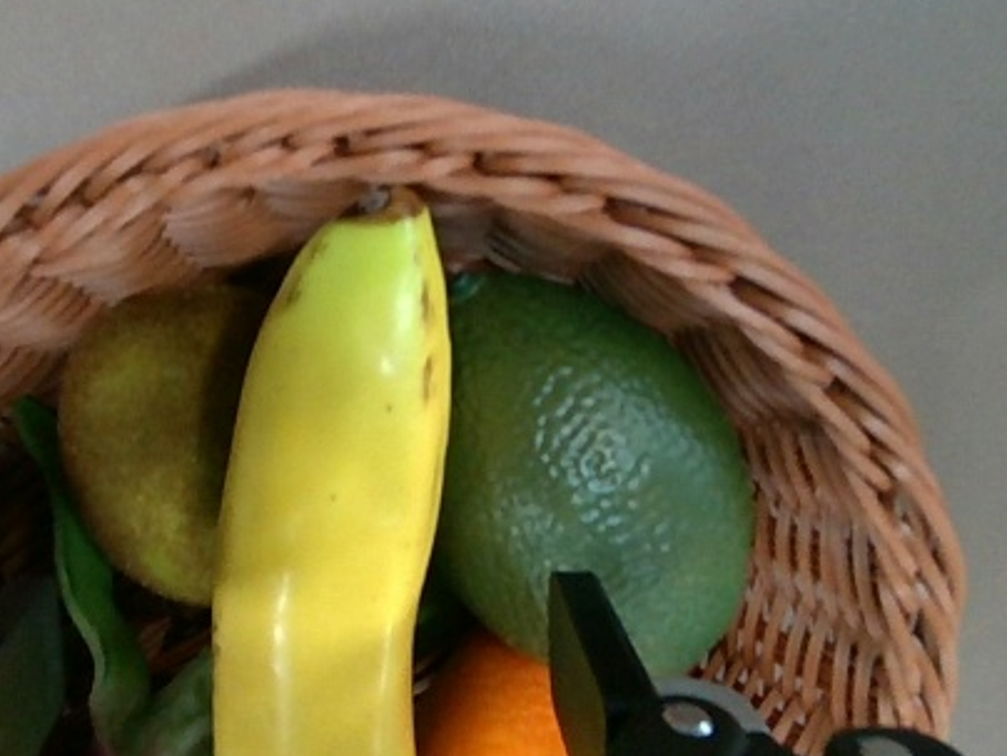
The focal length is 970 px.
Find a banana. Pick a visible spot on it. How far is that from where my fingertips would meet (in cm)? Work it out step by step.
Where the fingertips would meet: pixel (304, 602), depth ≈ 16.4 cm
Banana: pixel (337, 460), depth ≈ 15.1 cm
Ahead = object depth - fingertip depth = 15.1 - 16.4 = -1.3 cm
Right of the fingertips ≈ 0.6 cm
Down from the fingertips ≈ -2.7 cm
Total distance = √(ahead² + right² + down²) = √((-1.3)² + 0.6² + (-2.7)²) = 3.1 cm
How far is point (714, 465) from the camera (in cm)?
17.5
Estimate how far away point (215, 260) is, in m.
0.20
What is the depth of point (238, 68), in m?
0.23
